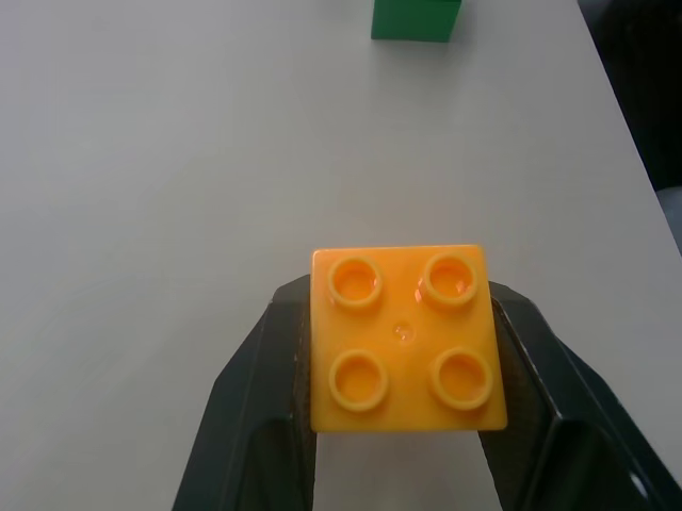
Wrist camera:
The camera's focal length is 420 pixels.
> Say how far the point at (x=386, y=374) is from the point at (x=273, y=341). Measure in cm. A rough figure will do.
2 cm
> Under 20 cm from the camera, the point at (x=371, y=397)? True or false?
True
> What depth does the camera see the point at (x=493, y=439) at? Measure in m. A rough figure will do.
0.08 m
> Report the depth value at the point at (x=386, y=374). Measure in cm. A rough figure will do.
7 cm
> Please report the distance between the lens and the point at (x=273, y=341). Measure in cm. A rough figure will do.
7 cm
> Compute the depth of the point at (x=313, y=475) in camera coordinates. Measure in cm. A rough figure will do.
7 cm
